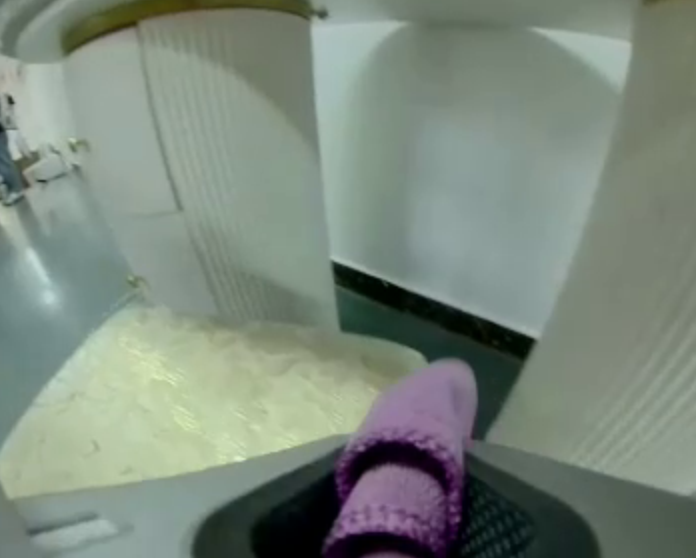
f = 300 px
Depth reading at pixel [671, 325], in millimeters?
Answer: 131
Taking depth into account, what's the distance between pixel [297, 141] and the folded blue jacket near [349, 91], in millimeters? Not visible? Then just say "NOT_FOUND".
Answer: NOT_FOUND
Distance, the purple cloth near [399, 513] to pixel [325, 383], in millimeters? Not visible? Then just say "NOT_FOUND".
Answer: 158
